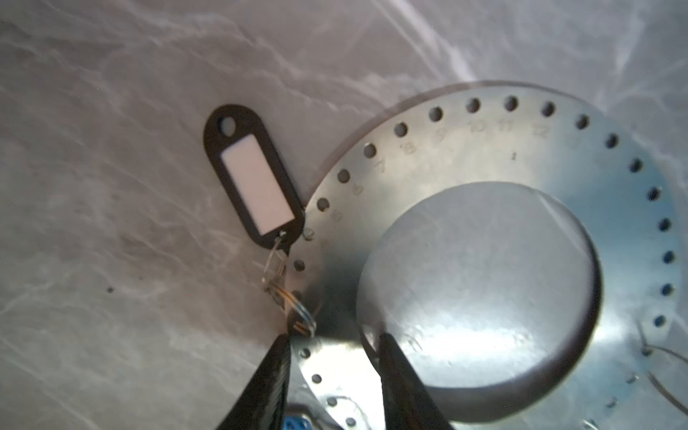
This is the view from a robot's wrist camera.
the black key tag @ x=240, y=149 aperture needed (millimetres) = 22
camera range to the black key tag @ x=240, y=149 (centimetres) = 8.4
